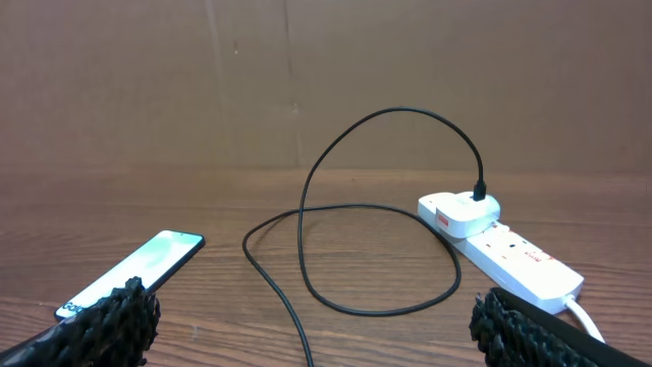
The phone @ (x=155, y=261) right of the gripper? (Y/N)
N
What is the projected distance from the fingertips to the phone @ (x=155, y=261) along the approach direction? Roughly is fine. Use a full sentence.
Counting only the direction the gripper points, the phone @ (x=155, y=261) is ahead of the jaw tips by 0.25 m.
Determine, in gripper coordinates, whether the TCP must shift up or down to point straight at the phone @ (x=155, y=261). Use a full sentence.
In the gripper's frame, pointing straight at the phone @ (x=155, y=261) requires the gripper to move down.
